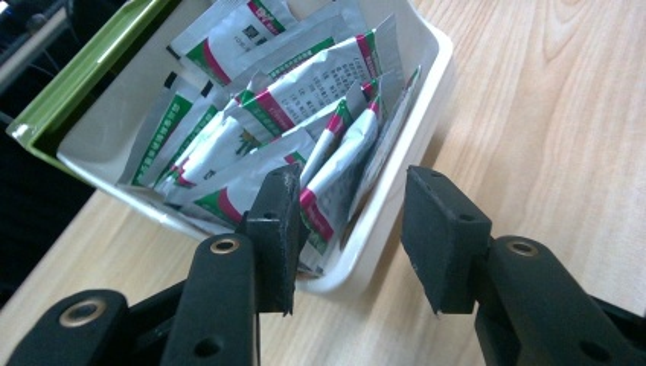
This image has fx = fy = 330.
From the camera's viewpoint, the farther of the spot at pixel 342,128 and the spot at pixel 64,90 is the spot at pixel 64,90.
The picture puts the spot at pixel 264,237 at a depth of 7.7 cm.
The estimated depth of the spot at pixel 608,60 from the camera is 16.5 cm.
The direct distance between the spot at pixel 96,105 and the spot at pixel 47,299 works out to 29.2 cm.
